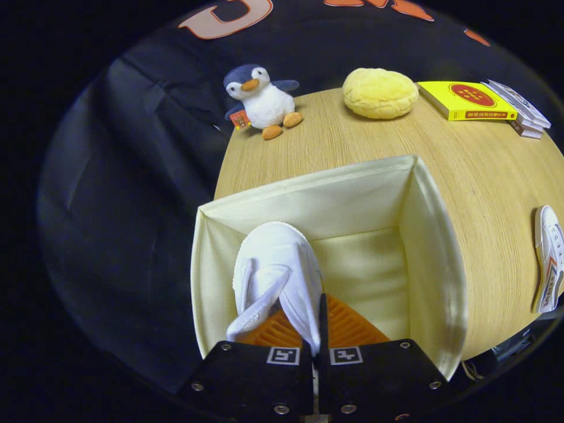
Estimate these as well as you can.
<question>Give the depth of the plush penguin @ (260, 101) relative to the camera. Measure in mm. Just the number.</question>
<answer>355</answer>
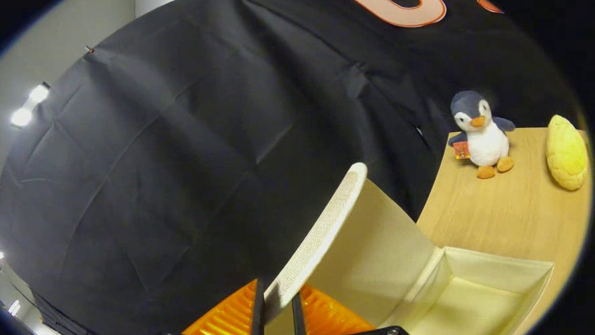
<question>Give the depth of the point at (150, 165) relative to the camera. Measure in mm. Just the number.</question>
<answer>548</answer>
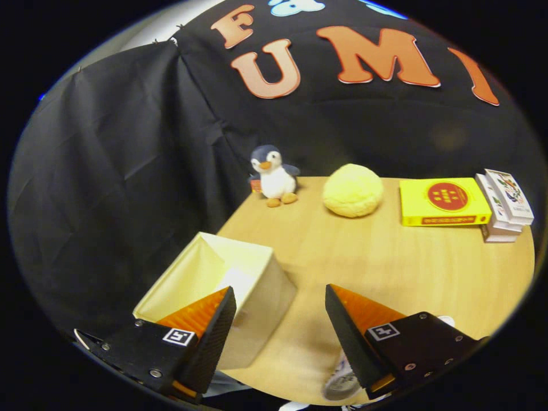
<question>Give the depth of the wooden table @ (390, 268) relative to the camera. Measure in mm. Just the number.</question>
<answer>315</answer>
